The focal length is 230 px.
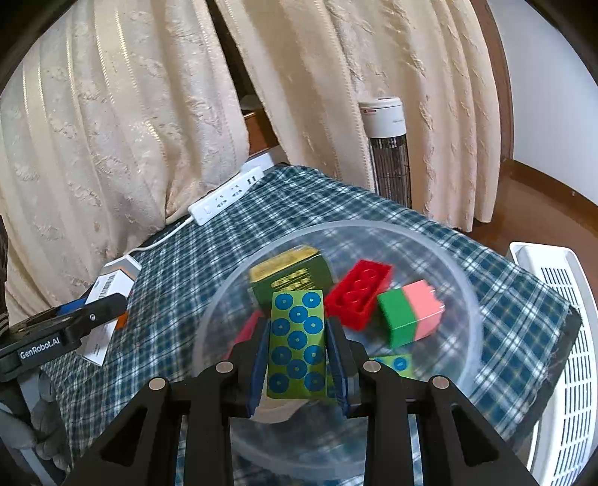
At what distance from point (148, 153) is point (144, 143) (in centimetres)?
2.5

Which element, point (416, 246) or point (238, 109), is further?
point (238, 109)

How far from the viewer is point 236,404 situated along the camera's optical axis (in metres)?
0.061

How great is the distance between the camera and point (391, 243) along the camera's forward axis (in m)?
0.232

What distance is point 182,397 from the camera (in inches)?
2.38

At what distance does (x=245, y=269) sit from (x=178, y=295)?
0.135 meters

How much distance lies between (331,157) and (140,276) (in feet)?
1.697

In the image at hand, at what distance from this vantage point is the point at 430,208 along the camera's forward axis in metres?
0.811

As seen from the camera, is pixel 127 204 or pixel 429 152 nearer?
pixel 127 204

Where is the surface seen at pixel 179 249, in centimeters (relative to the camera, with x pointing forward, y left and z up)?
(40.5, 23.1, -0.9)

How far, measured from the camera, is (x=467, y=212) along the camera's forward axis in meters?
1.001

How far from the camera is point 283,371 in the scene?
10.1 centimetres

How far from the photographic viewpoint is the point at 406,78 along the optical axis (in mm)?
545

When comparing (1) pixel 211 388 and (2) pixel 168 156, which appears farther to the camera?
(2) pixel 168 156

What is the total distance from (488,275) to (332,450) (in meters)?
0.195

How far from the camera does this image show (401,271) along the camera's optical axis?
204mm

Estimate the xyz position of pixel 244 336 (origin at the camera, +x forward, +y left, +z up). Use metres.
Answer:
(0.180, 0.046, -0.078)
